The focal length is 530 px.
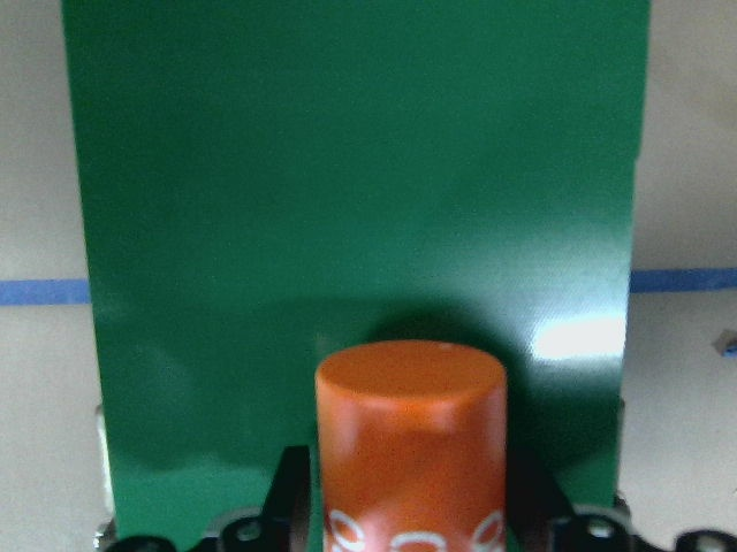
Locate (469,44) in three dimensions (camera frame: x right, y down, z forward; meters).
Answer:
(0.025, -0.060, 0.138)

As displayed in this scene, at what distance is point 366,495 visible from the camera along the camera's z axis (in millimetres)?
117

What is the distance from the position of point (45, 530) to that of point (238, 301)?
16.7 centimetres

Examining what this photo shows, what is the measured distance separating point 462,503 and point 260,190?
91 millimetres

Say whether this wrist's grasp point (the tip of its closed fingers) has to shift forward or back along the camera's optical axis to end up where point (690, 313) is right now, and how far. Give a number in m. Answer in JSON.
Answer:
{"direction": "forward", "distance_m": 0.074}

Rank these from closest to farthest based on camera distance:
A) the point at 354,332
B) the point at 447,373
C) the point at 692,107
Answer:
the point at 447,373, the point at 354,332, the point at 692,107

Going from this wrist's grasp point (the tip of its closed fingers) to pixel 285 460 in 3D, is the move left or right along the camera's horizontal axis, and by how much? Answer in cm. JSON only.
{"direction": "left", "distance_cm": 3.6}

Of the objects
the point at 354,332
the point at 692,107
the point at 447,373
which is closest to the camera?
the point at 447,373

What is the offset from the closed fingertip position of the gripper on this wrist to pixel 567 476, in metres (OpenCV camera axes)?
(0.047, 0.003, 0.001)

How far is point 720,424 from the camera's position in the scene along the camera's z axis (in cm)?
24.6

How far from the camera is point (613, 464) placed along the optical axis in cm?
16.2

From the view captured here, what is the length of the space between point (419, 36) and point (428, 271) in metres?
0.062

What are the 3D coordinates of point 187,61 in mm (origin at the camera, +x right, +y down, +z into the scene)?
(-47, -54, 133)

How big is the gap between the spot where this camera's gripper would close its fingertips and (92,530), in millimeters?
157

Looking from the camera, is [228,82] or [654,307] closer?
[228,82]

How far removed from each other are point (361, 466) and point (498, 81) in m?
0.102

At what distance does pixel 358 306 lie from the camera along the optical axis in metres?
0.148

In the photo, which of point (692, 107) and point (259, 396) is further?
point (692, 107)

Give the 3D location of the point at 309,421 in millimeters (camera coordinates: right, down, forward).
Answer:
(-18, 42, 153)

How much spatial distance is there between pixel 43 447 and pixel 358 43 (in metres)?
0.205

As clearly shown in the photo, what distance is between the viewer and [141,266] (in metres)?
0.141

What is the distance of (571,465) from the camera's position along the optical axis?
0.161 meters

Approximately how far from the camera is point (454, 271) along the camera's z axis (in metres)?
0.148

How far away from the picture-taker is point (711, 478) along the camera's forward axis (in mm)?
250

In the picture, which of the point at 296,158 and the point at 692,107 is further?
the point at 692,107

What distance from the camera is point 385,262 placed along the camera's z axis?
0.480ft

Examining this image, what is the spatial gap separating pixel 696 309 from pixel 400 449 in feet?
0.605
